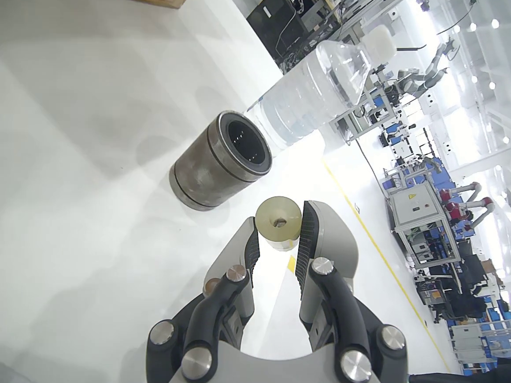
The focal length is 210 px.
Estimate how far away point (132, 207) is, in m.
0.143
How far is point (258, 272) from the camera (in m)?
0.218
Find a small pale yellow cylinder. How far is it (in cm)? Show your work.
Location: (277, 215)
Edges: (255, 223), (301, 223)
Size in the image = 301 - 255 = 46 px
Actual size: about 2.5 cm
Depth = focal length * actual size / size in the image = 210 * 2.5 / 46 = 11.4 cm
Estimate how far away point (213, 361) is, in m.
0.059
